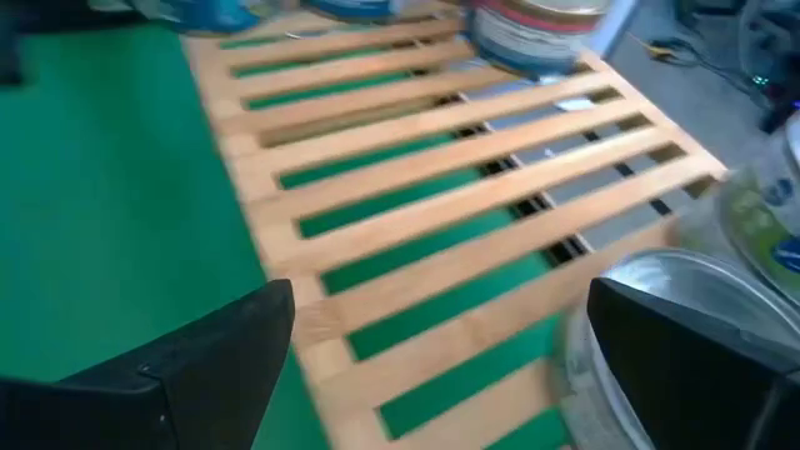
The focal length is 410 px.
With depth held fixed, what translation aligns the gripper with the tin at 526,33? Answer in millimetres. No need to be exact.
right by 58 mm, up by 78 mm

Would the hand remain short of the tin at 526,33 following a 400 mm forward move along its axis?
no

